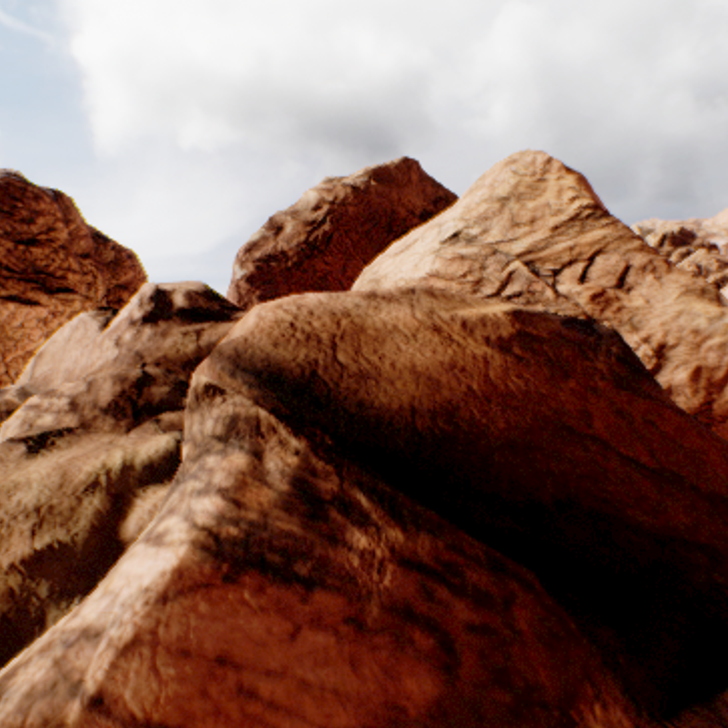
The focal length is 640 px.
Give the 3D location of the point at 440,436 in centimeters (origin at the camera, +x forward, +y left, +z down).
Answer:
(544, -65, 63)

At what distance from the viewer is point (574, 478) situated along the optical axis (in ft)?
17.6

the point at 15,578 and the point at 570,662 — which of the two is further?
the point at 15,578

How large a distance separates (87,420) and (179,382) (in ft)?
4.04

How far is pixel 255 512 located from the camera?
15.7 feet

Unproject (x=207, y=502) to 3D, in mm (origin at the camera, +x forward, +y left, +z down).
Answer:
(4718, 1163, 1040)

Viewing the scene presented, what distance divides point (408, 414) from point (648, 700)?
2844mm

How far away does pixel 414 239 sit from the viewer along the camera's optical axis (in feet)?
139

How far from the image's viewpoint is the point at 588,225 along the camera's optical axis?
38088 millimetres

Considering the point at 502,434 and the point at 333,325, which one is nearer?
the point at 502,434

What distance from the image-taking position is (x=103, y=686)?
340cm

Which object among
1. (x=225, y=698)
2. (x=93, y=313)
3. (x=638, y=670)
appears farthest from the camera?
(x=93, y=313)

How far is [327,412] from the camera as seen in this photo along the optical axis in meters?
5.57

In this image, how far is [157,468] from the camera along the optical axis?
684cm

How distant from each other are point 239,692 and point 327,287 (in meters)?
53.3

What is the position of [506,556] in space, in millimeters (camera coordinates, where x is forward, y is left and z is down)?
(4967, -1130, 1533)

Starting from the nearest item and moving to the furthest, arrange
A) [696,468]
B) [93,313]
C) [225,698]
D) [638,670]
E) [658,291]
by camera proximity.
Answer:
[225,698], [638,670], [696,468], [93,313], [658,291]

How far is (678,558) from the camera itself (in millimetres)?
5363

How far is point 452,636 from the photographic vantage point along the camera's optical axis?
15.1 feet

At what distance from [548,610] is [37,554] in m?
4.52

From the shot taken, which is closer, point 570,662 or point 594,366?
point 570,662

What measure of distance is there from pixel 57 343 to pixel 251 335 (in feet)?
22.0

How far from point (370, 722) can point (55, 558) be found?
3.43 m
